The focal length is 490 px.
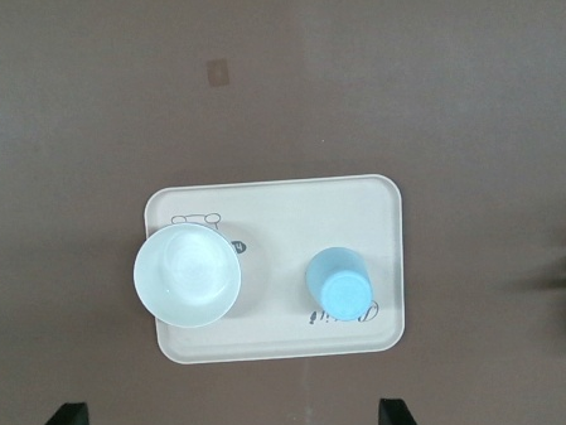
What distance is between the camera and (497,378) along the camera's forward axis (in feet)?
2.048

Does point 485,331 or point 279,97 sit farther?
point 485,331

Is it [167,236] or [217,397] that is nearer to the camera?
[167,236]

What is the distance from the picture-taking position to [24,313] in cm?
59.0

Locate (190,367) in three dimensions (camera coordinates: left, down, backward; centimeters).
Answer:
(11.6, 19.6, -60.7)

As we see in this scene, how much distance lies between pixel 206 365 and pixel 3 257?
0.923 ft

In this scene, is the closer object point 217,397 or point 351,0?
point 351,0

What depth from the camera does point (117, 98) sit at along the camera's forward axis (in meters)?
0.563

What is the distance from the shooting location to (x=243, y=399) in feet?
2.016

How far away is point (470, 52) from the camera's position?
0.572 meters

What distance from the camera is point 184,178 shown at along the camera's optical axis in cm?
57.7

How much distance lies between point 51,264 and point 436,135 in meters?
0.488

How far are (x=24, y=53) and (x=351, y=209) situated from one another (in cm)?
42.0

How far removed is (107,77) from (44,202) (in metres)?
0.166

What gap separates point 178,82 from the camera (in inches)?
22.17

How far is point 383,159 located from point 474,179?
113 millimetres

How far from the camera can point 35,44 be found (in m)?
0.552

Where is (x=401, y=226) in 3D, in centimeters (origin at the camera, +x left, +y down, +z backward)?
(-14.2, 1.7, -59.2)

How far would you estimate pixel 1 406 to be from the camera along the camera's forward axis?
0.603 metres

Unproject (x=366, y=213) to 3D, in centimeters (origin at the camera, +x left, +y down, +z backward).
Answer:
(-9.9, 0.2, -58.9)

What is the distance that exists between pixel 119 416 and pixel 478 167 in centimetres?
54.4
